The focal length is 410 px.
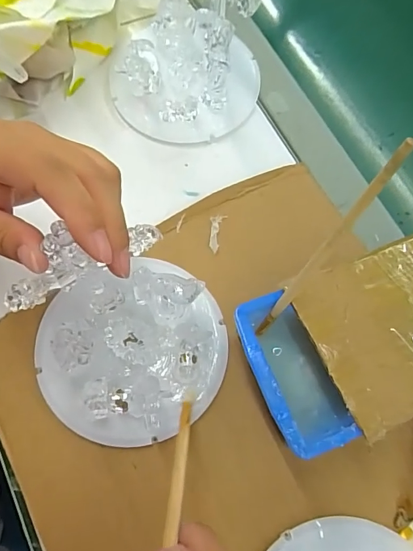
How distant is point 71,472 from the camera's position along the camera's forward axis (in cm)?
26.3

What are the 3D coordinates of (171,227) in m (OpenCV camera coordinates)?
(-0.027, -0.038, 0.326)

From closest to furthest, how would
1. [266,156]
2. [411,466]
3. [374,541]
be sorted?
[374,541] < [411,466] < [266,156]

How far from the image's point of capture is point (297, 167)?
13.67 inches

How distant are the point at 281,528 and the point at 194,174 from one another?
0.269 metres

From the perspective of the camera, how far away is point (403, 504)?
25.9 centimetres

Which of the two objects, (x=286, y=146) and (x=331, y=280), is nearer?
(x=331, y=280)

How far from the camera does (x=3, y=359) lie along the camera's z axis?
0.940ft

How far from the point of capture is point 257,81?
37.5 centimetres

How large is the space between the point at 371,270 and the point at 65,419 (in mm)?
219

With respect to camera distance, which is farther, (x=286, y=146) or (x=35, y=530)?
(x=286, y=146)

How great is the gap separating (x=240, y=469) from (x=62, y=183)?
20.5 centimetres

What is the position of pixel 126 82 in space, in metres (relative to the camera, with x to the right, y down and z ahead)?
(-0.068, -0.163, 0.361)

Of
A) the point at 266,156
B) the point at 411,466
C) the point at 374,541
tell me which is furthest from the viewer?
the point at 266,156

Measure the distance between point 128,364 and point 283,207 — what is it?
0.175 m

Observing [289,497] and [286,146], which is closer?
[289,497]

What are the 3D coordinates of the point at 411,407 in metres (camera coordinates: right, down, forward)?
(0.117, 0.075, 0.229)

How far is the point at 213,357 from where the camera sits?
11.18 inches

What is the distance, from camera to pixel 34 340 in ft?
0.938

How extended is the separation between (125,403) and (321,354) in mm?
129

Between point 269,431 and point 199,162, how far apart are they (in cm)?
22.2

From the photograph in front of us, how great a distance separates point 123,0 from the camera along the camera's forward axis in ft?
1.296

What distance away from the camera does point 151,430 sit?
0.265 m
